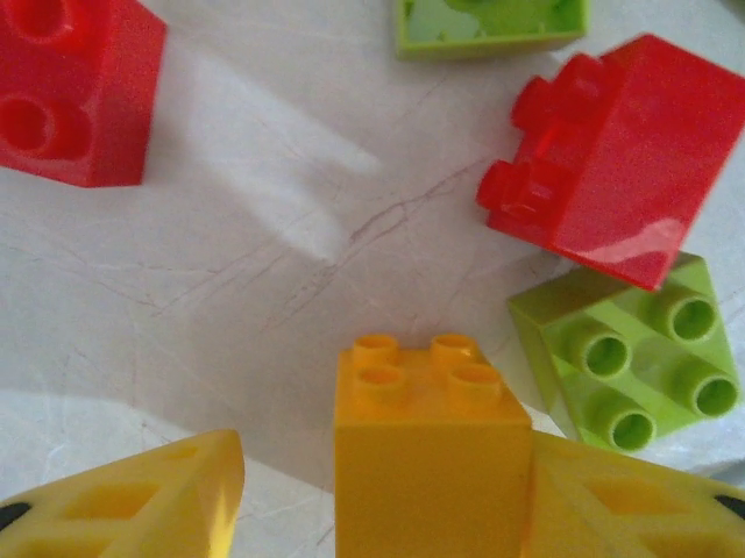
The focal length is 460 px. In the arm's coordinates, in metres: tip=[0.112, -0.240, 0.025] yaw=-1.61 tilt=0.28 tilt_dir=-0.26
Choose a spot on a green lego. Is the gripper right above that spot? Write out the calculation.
Green lego: pixel (634, 355)
Going straight down, the gripper lands at: (369, 453)
Gap right in the picture ≈ 0.049 m
Gap up in the picture ≈ 0.022 m
Picture right, in the arm's axes = (cos(yaw), sin(yaw)) = (cos(-1.61), sin(-1.61)) = (-0.039, -0.999)
Picture up, in the arm's axes = (-sin(yaw), cos(yaw)) = (0.999, -0.039)
Move = gap right · picture right + gap up · picture up = 0.049 · (-0.039, -0.999) + 0.022 · (0.999, -0.039) = (0.020, -0.050) m
Target = tip + move = (0.112, -0.240) + (0.020, -0.050) = (0.132, -0.290) m
Distance to move = √(0.020² + (-0.050)²) = 0.054 m
Lined up (within 0.02 m)? 0.054 ≥ 0.02, so no
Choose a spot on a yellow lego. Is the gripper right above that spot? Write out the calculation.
Yellow lego: pixel (431, 455)
Going straight down, the gripper lands at: (369, 453)
Gap right in the picture ≈ 0.009 m
Gap up in the picture ≈ 0.011 m
Picture right, in the arm's axes = (cos(yaw), sin(yaw)) = (cos(-1.61), sin(-1.61)) = (-0.039, -0.999)
Picture up, in the arm's axes = (-sin(yaw), cos(yaw)) = (0.999, -0.039)
Move = gap right · picture right + gap up · picture up = 0.009 · (-0.039, -0.999) + 0.011 · (0.999, -0.039) = (0.011, -0.009) m
Target = tip + move = (0.112, -0.240) + (0.011, -0.009) = (0.123, -0.249) m
Distance to move = √(0.011² + (-0.009)²) = 0.014 m
Lined up (within 0.02 m)? 0.014 < 0.02, so yes
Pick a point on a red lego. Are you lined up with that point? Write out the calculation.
Red lego: pixel (617, 157)
Going straight down, the gripper lands at: (369, 453)
Gap right in the picture ≈ 0.034 m
Gap up in the picture ≈ 0.056 m
Picture right, in the arm's axes = (cos(yaw), sin(yaw)) = (cos(-1.61), sin(-1.61)) = (-0.039, -0.999)
Picture up, in the arm's axes = (-sin(yaw), cos(yaw)) = (0.999, -0.039)
Move = gap right · picture right + gap up · picture up = 0.034 · (-0.039, -0.999) + 0.056 · (0.999, -0.039) = (0.055, -0.036) m
Target = tip + move = (0.112, -0.240) + (0.055, -0.036) = (0.167, -0.276) m
Distance to move = √(0.055² + (-0.036)²) = 0.066 m
Lined up (within 0.02 m)? 0.066 ≥ 0.02, so no
